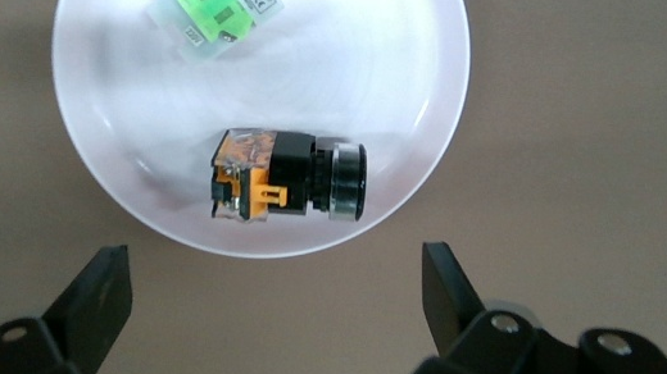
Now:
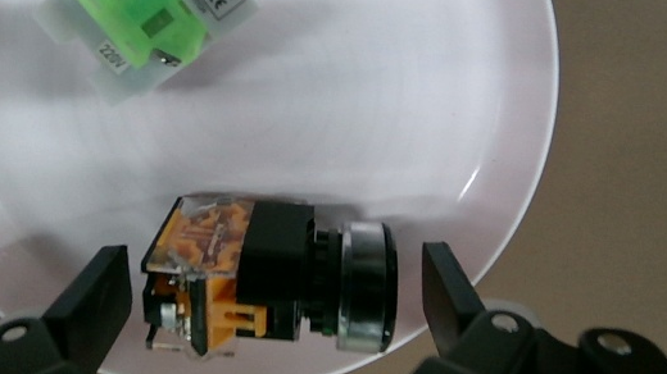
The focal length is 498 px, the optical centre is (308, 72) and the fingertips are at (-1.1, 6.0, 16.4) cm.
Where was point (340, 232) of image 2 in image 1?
[332, 149]
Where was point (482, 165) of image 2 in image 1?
[425, 111]
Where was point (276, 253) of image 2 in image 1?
[292, 157]
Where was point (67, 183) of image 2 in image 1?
[154, 121]
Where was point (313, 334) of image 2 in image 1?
[315, 211]
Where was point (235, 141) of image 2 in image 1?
[264, 93]
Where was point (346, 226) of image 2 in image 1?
[336, 145]
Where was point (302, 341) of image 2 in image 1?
[308, 215]
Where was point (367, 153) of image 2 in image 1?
[350, 102]
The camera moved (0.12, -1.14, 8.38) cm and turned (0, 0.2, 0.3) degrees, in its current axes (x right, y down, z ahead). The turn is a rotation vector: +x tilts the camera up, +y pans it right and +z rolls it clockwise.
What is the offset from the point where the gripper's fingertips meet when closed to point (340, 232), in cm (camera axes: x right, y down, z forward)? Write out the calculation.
Match in image 1: (332, 149)
Lens distortion: small
Without the rotation = (332, 149) rotated by (0, -0.2, -0.3) degrees = (331, 149)
Shift in y = 149 − 232 = -83 px
Pixels from centre = 149 − 72 = 77 px
Depth = (focal length × move down − pixels from centre × move ahead) ÷ shift = (498 × (-1.14) − 77 × 8.38) ÷ (-83) = (-567.72 − 645.26) ÷ (-83) = -1212.98 ÷ (-83) = 14.6 cm
Right of the camera = (x − centre x) × depth ÷ focal length = (340 − 308) × 14.6 ÷ 498 = 0.9 cm
Down from the camera = (y − centre y) × depth ÷ focal length = (232 − 72) × 14.6 ÷ 498 = 4.7 cm
Offset = (right, down, depth) − fingertips = (0.9, 4.7, 14.6) − (-1.1, 6.0, 16.4) = (2.0, -1.3, -1.8) cm
Between the fingers? maybe
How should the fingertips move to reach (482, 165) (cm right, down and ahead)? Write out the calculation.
Match in image 1: (425, 111)
Lens distortion: small
Without the rotation = (425, 111) rotated by (0, -0.2, -0.3) degrees = (423, 110)
Shift in x = 423 − 482 = -59 px
Pixels from centre = 423 − 308 = 115 px
Depth = (focal length × move right − pixels from centre × move ahead) ÷ shift = (498 × 0.12 − 115 × 8.38) ÷ (-59) = (59.76 − 963.7) ÷ (-59) = -903.94 ÷ (-59) = 15.3 cm
Right of the camera = (x − centre x) × depth ÷ focal length = (482 − 308) × 15.3 ÷ 498 = 5.3 cm
Down from the camera = (y − centre y) × depth ÷ focal length = (165 − 72) × 15.3 ÷ 498 = 2.9 cm
Offset = (right, down, depth) − fingertips = (5.3, 2.9, 15.3) − (-1.1, 6.0, 16.4) = (6.4, -3.1, -1.1) cm
Between the fingers? no
